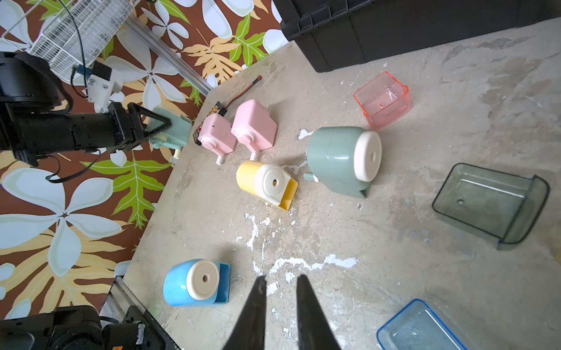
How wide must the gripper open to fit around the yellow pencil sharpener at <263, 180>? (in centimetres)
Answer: My estimate is 4.7 cm.
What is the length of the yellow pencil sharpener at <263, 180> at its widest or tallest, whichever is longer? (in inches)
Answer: 3.8 in or so.
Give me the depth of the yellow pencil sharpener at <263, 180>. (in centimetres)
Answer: It's roughly 25.7 cm from the lens.
